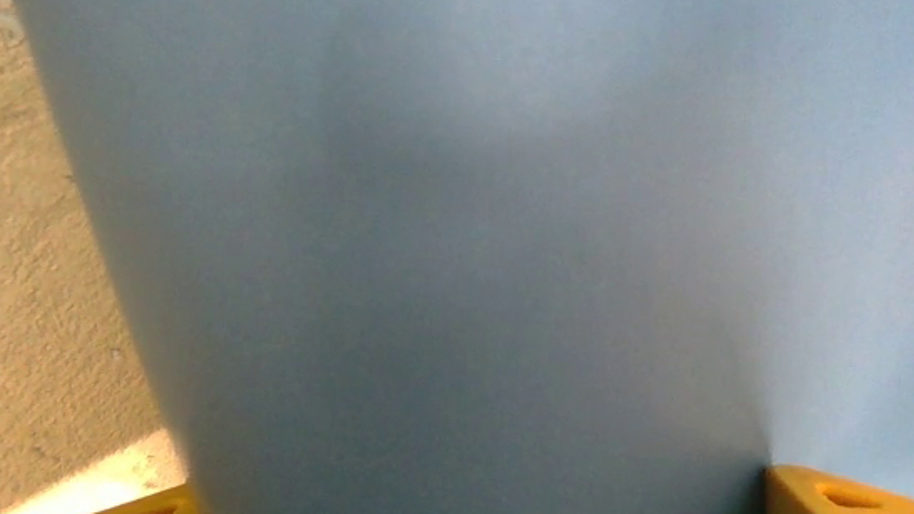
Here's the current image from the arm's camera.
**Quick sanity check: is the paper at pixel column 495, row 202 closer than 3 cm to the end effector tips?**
no

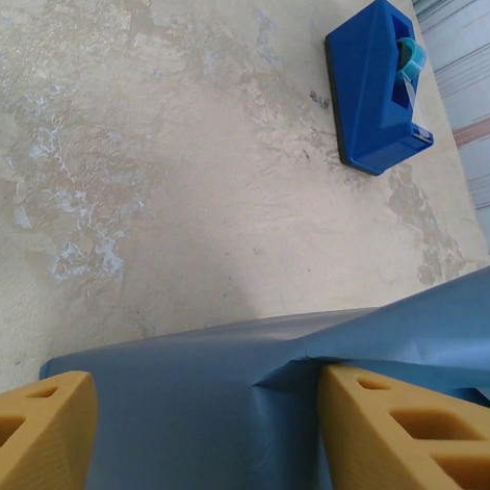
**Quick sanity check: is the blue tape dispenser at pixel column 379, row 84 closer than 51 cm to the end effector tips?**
yes

